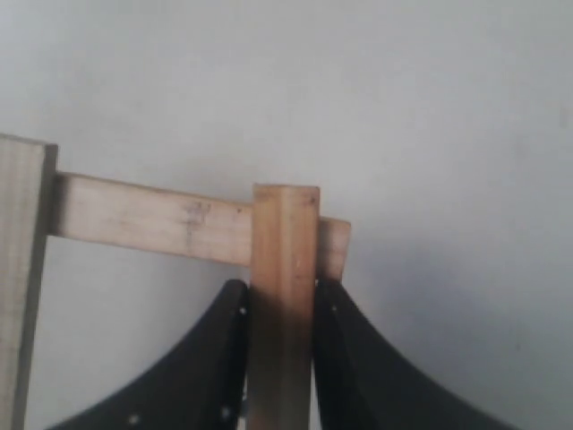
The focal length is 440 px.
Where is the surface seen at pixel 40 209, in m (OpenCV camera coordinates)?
(-0.058, 0.003, 0.105)

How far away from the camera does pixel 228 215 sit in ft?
0.374

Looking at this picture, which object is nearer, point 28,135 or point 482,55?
point 28,135

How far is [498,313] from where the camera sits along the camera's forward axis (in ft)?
0.767

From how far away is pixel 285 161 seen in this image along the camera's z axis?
0.212 meters

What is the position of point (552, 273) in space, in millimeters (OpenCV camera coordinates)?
(141, 40, 235)

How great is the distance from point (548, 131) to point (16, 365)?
0.795 feet

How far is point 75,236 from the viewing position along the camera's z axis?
4.37 inches

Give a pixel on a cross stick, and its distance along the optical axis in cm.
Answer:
(152, 220), 11.2 cm

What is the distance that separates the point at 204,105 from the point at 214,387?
0.156 metres

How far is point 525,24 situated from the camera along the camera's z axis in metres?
0.219

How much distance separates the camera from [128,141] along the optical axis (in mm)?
202

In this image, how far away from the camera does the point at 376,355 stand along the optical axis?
0.259 ft

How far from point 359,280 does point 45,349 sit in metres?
0.152

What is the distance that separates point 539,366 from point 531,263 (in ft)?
0.189

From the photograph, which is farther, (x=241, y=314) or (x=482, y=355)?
(x=482, y=355)

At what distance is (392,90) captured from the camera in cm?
21.5

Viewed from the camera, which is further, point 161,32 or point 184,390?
point 161,32
